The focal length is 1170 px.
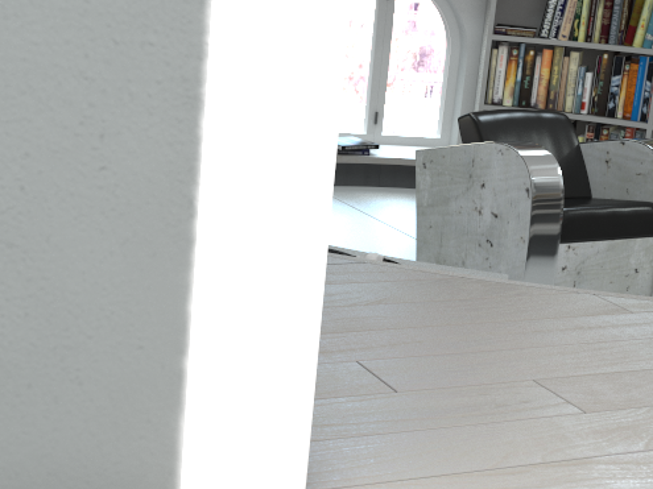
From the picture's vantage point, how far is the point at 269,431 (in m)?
1.36

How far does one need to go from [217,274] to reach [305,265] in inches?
4.2

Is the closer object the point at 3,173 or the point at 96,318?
the point at 3,173

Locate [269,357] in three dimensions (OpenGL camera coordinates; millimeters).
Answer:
(-65, -128, -1329)

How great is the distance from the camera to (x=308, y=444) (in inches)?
54.5

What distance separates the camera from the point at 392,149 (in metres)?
6.97

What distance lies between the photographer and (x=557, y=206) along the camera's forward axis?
436cm

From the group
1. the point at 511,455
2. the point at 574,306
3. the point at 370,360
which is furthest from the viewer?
the point at 574,306

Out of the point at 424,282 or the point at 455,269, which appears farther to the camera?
the point at 455,269

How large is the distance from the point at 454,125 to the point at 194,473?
5.95 meters

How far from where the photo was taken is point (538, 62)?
6602mm

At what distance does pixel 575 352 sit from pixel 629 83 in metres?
4.71

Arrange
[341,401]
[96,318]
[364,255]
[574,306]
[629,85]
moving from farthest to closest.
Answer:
[629,85], [364,255], [574,306], [341,401], [96,318]

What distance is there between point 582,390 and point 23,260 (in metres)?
1.01

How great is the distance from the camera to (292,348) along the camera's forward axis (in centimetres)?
134

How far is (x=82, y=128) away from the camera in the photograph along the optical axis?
116cm

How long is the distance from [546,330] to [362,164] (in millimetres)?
4569

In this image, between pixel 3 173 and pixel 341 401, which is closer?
pixel 3 173

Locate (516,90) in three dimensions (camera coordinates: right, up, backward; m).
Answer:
(1.06, 0.87, -6.65)

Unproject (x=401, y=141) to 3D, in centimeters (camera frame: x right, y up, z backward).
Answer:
(45, 62, -715)

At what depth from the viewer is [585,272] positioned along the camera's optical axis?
452 centimetres

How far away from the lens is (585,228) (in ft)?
14.7

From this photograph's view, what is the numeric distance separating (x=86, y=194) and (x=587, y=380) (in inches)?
40.0
